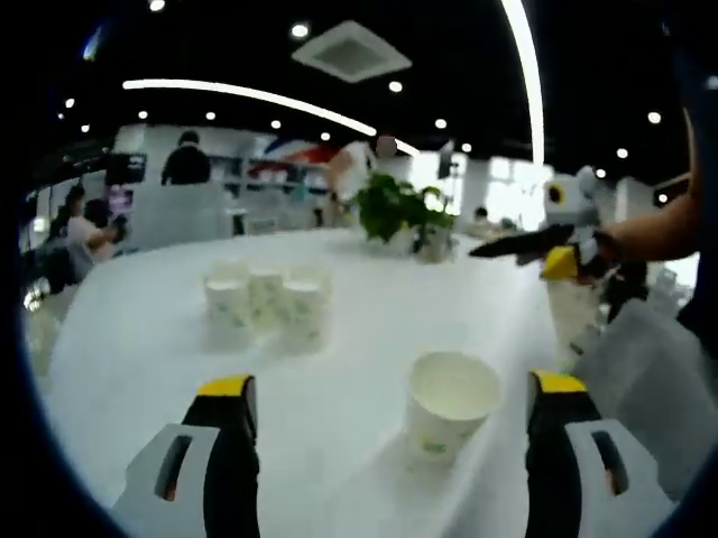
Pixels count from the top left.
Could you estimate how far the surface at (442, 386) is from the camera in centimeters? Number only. 14.5
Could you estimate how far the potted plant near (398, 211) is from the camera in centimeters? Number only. 78.0
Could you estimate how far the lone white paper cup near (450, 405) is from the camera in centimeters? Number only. 12.9
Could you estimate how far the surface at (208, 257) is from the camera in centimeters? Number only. 61.5
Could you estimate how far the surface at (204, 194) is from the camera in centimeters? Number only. 80.6
